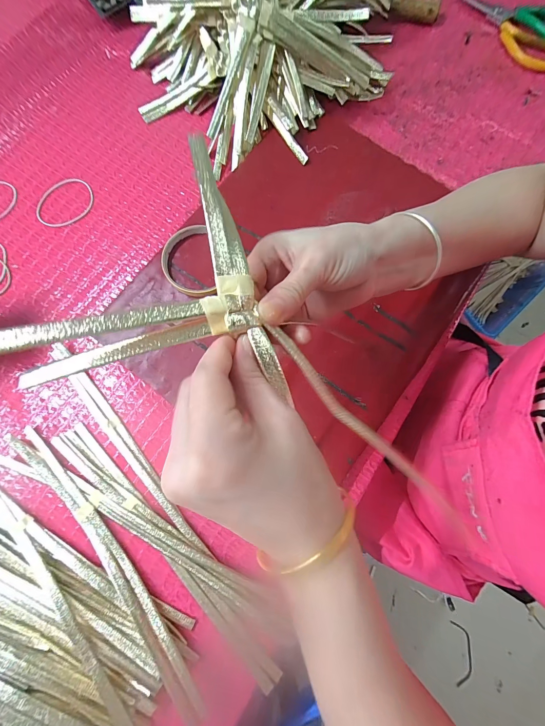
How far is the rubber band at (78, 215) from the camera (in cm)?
35.9
